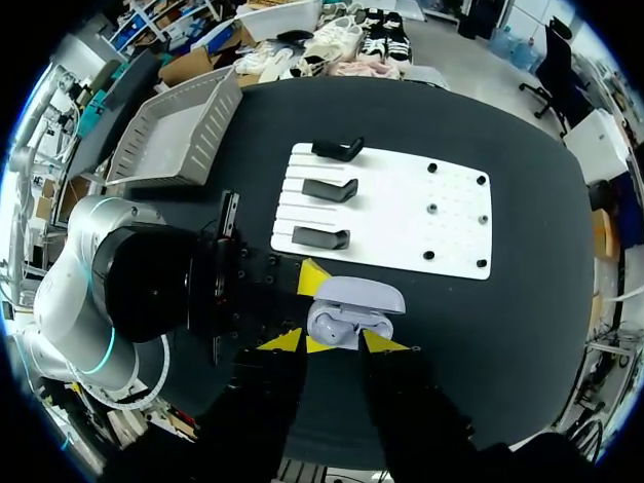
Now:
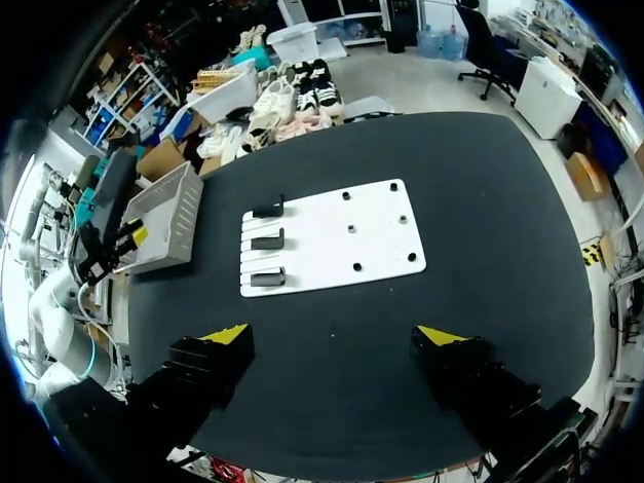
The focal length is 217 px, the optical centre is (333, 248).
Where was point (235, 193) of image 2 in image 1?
[284, 117]
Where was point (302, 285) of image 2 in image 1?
[358, 256]
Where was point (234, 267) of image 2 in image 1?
[267, 208]
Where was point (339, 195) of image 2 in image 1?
[425, 165]
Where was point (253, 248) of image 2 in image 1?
[303, 191]
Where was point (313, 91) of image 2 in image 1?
[385, 40]
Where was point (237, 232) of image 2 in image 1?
[282, 165]
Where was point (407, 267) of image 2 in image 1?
[473, 272]
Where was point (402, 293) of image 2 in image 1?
[460, 296]
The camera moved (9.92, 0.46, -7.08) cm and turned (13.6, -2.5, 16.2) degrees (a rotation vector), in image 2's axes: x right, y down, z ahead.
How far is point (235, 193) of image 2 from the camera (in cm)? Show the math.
Same point in image 1: (284, 117)
Lens distortion: too large to triangulate
Depth ≈ 42.9 cm
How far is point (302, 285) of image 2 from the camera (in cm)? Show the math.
Same point in image 1: (358, 256)
Lens distortion: small
Without the rotation = (358, 256) rotated by (-13.6, 2.5, -16.2) degrees = (377, 299)
Disparity in x = 377 − 302 = 75 px
Pixels from centre = 377 − 333 = 44 px
Depth = (focal length × move right − pixels from centre × move ahead) ÷ disparity = (217 × 9.92 − 44 × (-7.08)) ÷ 75 = (2152.64 − (-311.52)) ÷ 75 = 2464.16 ÷ 75 = 32.9 cm
